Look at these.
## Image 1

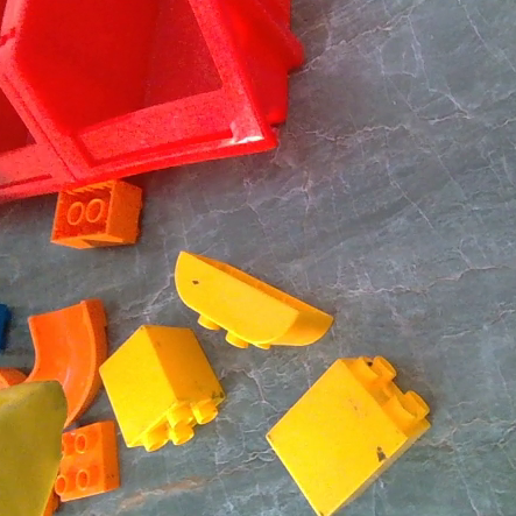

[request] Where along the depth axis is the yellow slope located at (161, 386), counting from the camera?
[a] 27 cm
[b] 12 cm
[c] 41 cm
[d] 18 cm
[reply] [d]
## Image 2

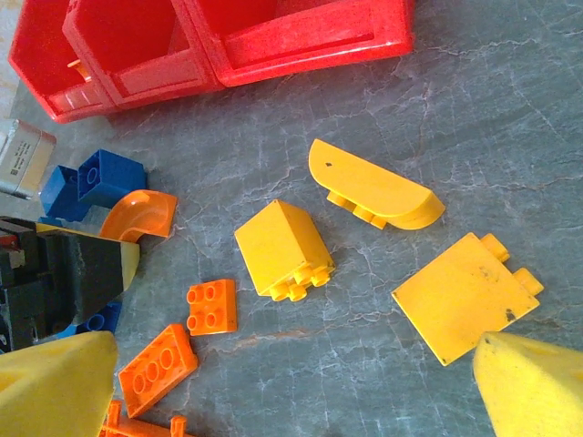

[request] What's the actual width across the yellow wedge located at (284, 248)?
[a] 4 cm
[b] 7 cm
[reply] [a]
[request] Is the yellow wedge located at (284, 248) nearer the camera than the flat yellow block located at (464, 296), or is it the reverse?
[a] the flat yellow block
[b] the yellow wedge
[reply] [a]
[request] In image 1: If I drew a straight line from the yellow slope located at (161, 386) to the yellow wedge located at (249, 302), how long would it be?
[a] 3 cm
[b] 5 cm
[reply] [b]
